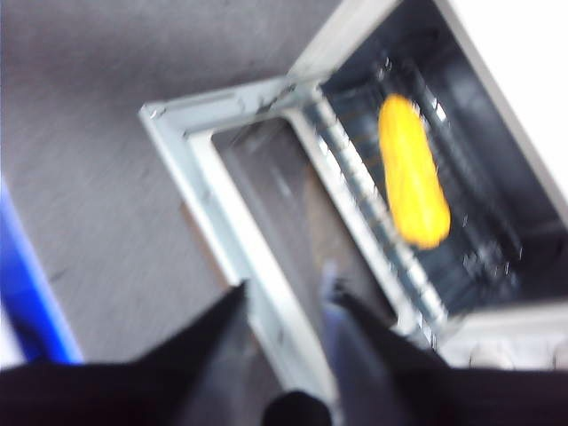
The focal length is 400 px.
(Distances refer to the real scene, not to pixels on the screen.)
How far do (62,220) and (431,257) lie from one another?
30.7 cm

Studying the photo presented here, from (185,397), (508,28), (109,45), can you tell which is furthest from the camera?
(109,45)

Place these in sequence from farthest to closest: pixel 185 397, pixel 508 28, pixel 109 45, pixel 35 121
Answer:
pixel 109 45
pixel 35 121
pixel 508 28
pixel 185 397

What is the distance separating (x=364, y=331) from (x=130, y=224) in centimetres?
25.9

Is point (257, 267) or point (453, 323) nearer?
point (257, 267)

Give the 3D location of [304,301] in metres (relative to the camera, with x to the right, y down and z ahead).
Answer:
(0.013, 0.082, 0.366)

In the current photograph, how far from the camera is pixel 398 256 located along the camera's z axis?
0.380 meters

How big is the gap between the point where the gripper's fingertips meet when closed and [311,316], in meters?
0.242

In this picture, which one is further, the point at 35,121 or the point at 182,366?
the point at 35,121

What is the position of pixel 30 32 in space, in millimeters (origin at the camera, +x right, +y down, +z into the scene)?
(-206, -142, 316)

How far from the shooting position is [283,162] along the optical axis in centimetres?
40.3

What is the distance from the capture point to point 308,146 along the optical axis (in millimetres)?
388

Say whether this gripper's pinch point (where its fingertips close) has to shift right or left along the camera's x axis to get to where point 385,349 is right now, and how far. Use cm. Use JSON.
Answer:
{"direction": "right", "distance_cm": 2.0}

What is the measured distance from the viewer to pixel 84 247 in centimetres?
28.9

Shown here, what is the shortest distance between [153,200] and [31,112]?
4.24 inches

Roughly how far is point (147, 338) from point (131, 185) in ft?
0.388

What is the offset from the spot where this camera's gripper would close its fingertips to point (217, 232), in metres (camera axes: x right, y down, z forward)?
(-0.054, -0.011, 0.164)

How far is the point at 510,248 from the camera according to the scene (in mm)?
354

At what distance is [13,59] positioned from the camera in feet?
0.996

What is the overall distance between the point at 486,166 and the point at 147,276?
12.08 inches

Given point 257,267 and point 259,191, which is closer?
point 257,267

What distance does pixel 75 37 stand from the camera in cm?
33.3

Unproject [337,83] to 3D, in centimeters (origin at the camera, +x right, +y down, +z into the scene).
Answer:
(4.4, -12.1, 37.9)

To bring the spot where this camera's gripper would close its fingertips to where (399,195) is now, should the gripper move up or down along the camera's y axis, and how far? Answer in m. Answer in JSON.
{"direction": "up", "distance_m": 0.039}

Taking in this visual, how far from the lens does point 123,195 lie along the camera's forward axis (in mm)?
314

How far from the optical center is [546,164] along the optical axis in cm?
25.5

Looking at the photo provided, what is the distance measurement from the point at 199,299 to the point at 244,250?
57 millimetres
